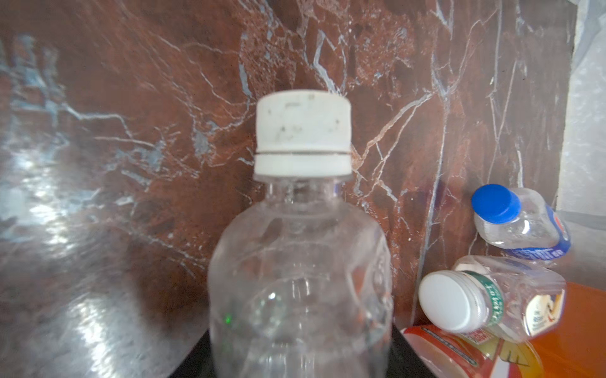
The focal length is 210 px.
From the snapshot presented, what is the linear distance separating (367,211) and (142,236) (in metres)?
0.127

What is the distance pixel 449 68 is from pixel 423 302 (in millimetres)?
183

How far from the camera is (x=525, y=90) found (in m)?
0.264

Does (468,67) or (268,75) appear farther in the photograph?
(468,67)

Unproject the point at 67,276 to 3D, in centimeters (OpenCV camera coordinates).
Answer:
(-8.3, 2.9, 7.5)

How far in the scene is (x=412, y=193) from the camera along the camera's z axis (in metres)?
0.171

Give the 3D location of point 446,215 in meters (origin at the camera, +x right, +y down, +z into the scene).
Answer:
(0.138, 0.025, 0.202)

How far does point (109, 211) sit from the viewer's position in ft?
0.260

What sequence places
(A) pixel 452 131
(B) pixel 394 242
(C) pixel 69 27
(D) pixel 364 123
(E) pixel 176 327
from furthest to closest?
(A) pixel 452 131 → (B) pixel 394 242 → (D) pixel 364 123 → (E) pixel 176 327 → (C) pixel 69 27

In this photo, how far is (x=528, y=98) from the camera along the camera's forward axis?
271 millimetres

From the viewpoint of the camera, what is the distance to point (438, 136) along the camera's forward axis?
7.12 inches

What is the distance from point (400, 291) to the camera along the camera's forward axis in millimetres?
177

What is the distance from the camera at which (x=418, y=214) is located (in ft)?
0.586

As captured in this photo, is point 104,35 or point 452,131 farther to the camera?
point 452,131

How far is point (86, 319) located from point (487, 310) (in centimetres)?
23.3

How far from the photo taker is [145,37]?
0.260 ft

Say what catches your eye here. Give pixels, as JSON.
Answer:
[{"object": "clear bottle", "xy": [300, 278]}]
